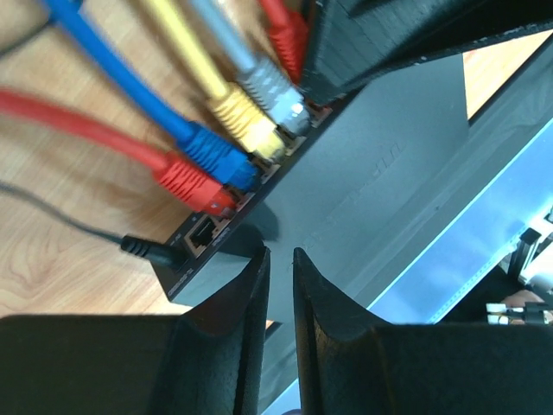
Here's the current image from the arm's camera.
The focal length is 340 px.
1. How far forward is the yellow plug at <243, 118>, measured from the fingertips along where the gripper points?
Approximately 0.016 m
2. Estimate the straight-line distance from the gripper tips to the red plug at <289, 30>.
Approximately 0.088 m
3. What's the sideways correction so the jaws line up with the yellow plug at <243, 118>?
Left: 0.012 m
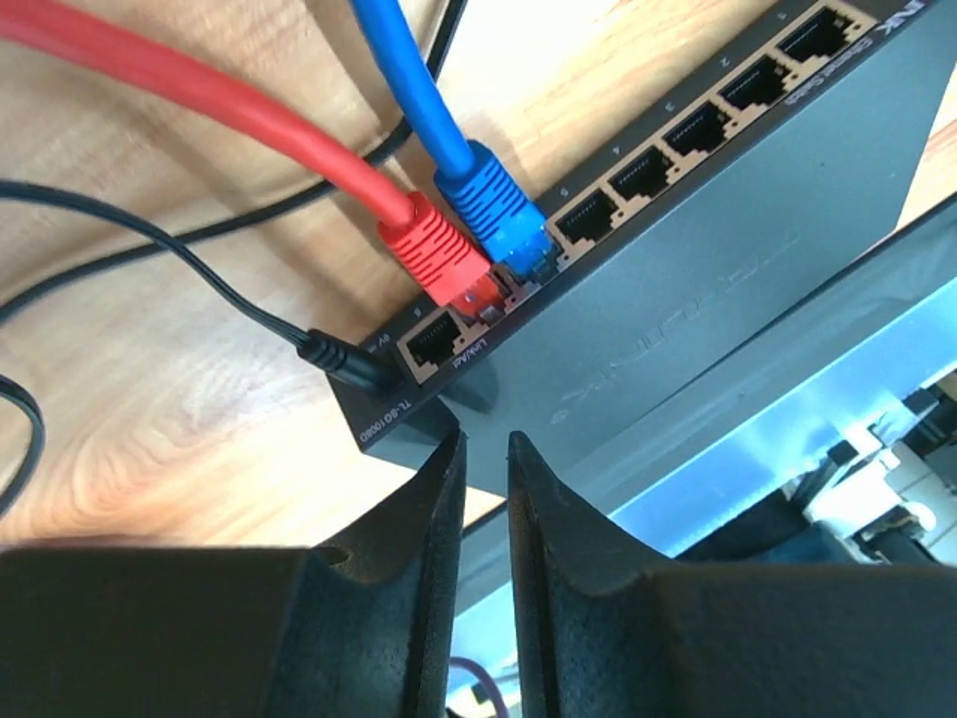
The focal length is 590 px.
4. Estimate the straight-line distance from the gripper tips to the black power lead at <15, 305>.
Approximately 0.098 m
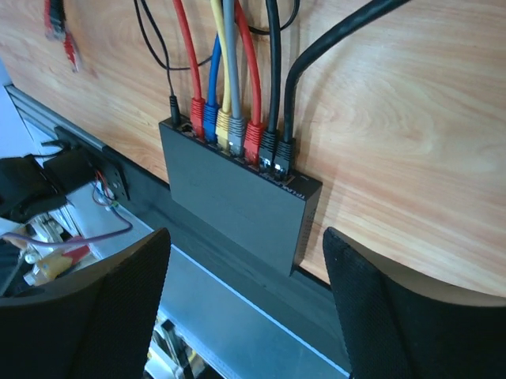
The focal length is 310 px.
5. Estimate the straight-line distance from the gripper tips to the red plug at <254, 129>.
Approximately 0.096 m
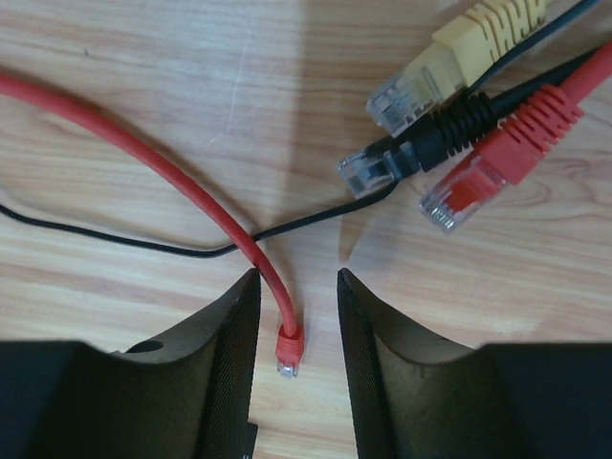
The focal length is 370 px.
6. Estimate the straight-line distance from the gripper tips to the yellow plug.
Approximately 0.099 m
